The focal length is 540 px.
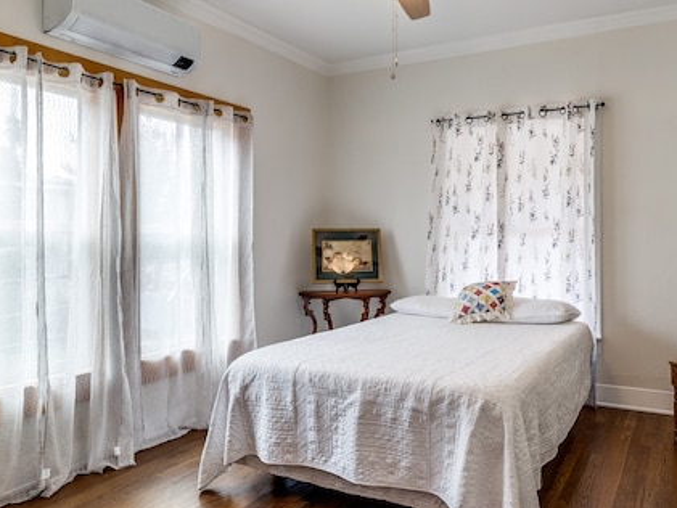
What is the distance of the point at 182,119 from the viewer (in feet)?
11.3

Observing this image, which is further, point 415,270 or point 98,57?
point 415,270

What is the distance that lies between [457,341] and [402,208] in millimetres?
1820

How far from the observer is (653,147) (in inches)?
135

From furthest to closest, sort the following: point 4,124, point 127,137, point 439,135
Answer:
point 439,135 > point 127,137 > point 4,124

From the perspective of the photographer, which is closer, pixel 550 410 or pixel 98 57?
pixel 550 410

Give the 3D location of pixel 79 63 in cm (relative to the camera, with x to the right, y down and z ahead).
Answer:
(-131, -98, 293)

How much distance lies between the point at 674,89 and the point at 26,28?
12.3ft

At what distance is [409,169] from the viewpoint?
175 inches

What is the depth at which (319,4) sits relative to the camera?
11.6ft

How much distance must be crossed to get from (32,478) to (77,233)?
1173 mm

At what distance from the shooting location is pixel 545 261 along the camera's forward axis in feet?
12.4

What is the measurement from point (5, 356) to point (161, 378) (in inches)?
35.0

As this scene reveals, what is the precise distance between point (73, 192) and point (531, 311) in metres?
2.71

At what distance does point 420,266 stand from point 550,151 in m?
1.36

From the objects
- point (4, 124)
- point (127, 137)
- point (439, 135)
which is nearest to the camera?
point (4, 124)

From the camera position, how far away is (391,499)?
2190 mm

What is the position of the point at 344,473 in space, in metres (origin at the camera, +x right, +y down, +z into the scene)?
(0.03, 0.91, 2.24)

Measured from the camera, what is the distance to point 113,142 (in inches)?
118

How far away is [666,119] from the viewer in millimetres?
3380

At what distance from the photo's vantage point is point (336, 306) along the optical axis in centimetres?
479

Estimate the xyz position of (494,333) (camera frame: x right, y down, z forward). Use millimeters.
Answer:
(924, 469, 3089)
